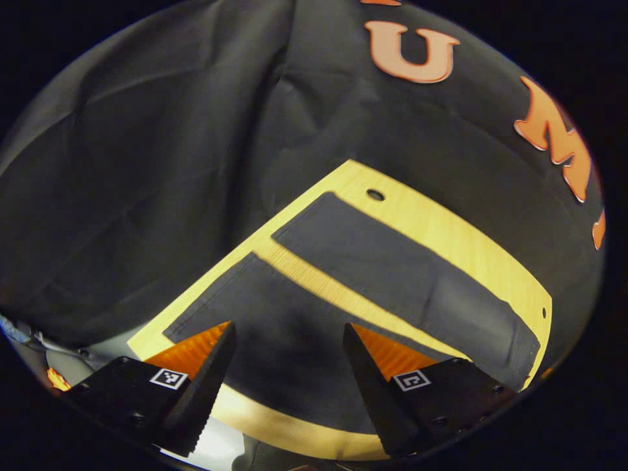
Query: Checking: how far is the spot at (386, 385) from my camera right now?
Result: Approximately 0.065 m
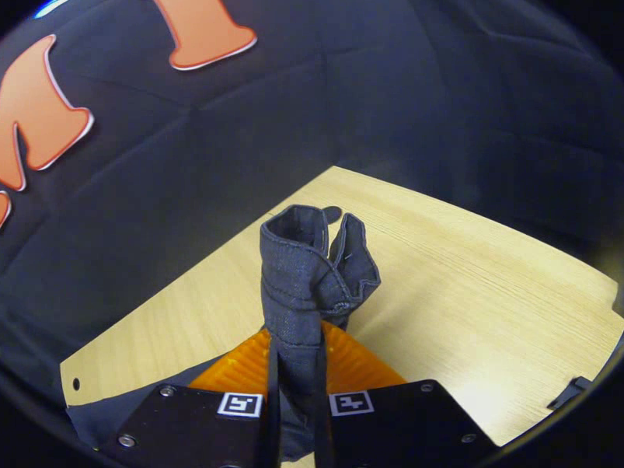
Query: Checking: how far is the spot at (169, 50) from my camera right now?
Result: Approximately 0.255 m
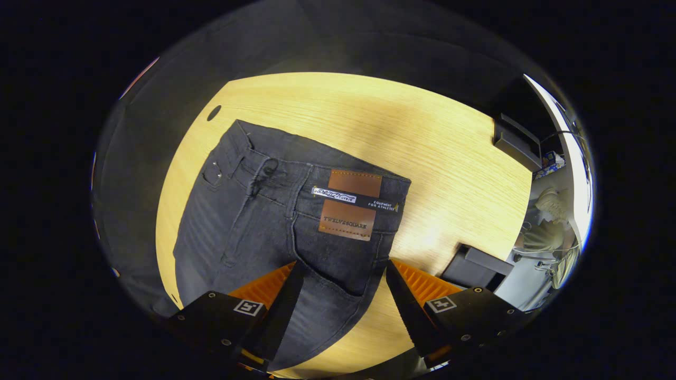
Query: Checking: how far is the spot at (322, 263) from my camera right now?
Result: Approximately 0.142 m
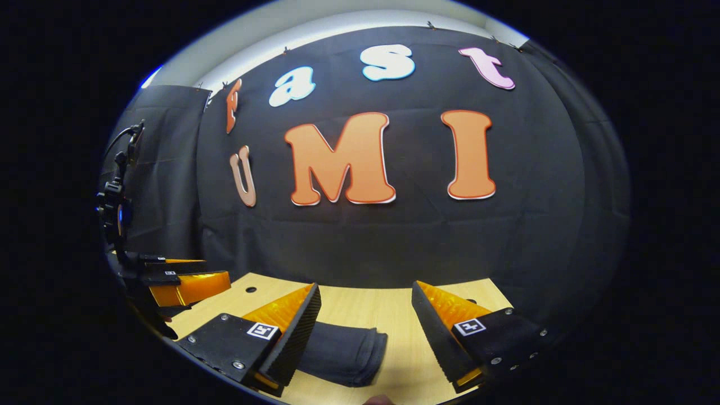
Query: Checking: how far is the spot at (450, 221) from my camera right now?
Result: Approximately 0.496 m
